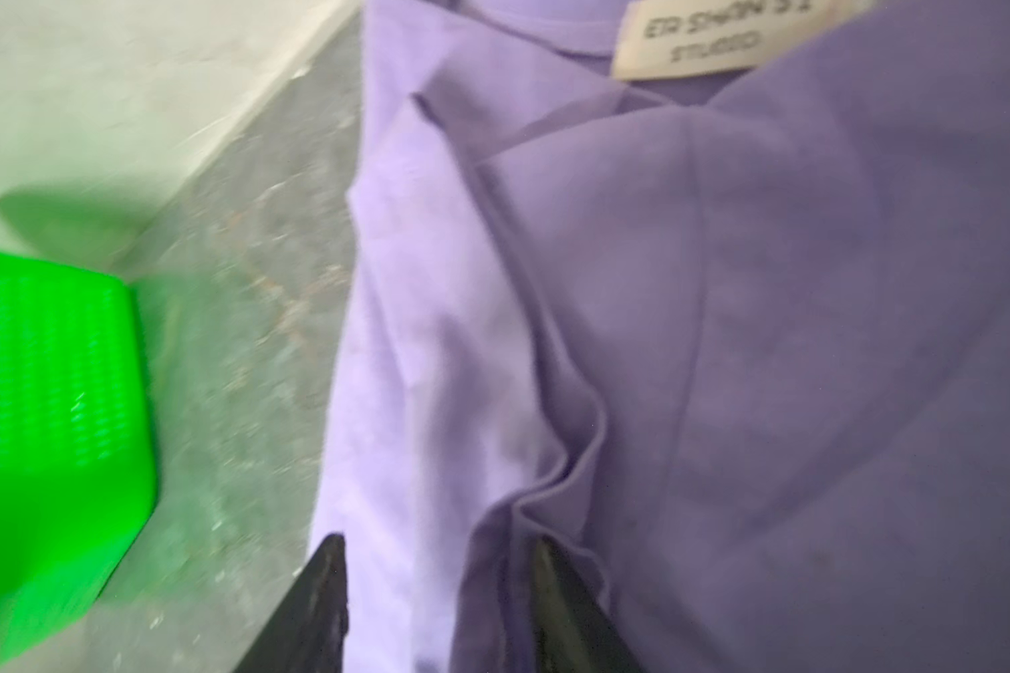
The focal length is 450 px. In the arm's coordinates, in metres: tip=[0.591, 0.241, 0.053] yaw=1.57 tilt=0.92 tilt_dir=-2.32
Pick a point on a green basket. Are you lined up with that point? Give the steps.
Green basket: at (54, 417)
Where the gripper would land if lowered straight down: (520, 513)
Error right in the image ≈ -0.308 m
Error up in the image ≈ 0.002 m
Image right, in the arm's axes = (cos(yaw), sin(yaw)) = (cos(1.57), sin(1.57)) = (0.001, 1.000)
Image up, in the arm's axes = (-sin(yaw), cos(yaw)) = (-1.000, 0.001)
Move = error right · image right + error up · image up = -0.308 · (0.001, 1.000) + 0.002 · (-1.000, 0.001) = (-0.002, -0.308) m
New position = tip + move = (0.591, 0.241) + (-0.002, -0.308) = (0.589, -0.067) m
Distance to move = √((-0.002)² + (-0.308)²) = 0.308 m
Lined up (within 0.02 m)? 0.308 ≥ 0.02, so no
